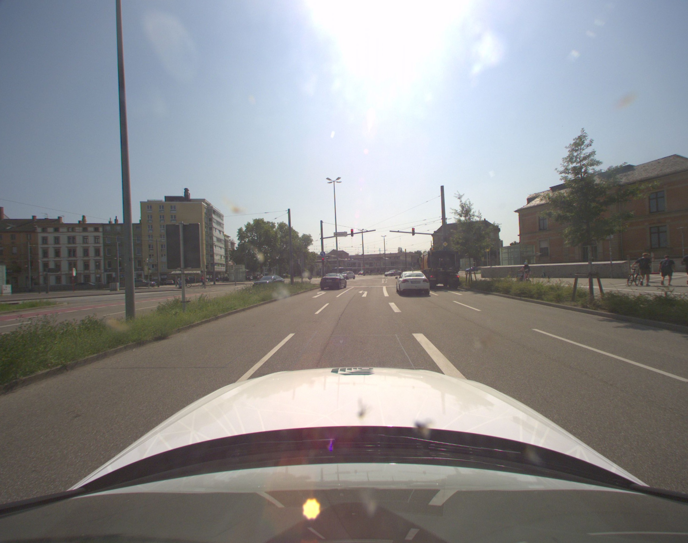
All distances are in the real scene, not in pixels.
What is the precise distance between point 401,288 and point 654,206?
43028mm

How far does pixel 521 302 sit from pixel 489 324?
580 cm

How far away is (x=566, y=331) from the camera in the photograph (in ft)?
20.3

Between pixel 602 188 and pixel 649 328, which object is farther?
pixel 602 188

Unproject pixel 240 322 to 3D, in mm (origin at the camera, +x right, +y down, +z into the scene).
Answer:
(-3394, 1609, 8070)

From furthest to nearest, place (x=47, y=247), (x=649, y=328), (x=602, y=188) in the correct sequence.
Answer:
(x=47, y=247), (x=602, y=188), (x=649, y=328)

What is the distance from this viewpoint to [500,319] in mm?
7767

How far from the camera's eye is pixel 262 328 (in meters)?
7.01

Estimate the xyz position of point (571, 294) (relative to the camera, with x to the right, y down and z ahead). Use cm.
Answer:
(886, 95, 1023)

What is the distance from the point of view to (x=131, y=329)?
5397mm

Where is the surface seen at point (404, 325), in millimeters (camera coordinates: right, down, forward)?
(1553, 1514, 7158)

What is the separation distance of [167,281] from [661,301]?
247 feet

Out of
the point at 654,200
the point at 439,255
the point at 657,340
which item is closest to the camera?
the point at 657,340

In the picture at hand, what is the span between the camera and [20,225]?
68.3m

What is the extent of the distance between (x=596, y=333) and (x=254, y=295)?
45.5 feet

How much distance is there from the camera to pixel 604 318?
24.5 feet

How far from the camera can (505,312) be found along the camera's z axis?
29.2ft

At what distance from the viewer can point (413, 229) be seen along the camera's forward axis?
94.2ft

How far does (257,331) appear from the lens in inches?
265

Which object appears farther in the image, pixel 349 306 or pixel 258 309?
pixel 349 306

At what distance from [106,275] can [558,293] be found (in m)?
93.8

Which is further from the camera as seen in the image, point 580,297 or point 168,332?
point 580,297

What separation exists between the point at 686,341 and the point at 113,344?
1131cm
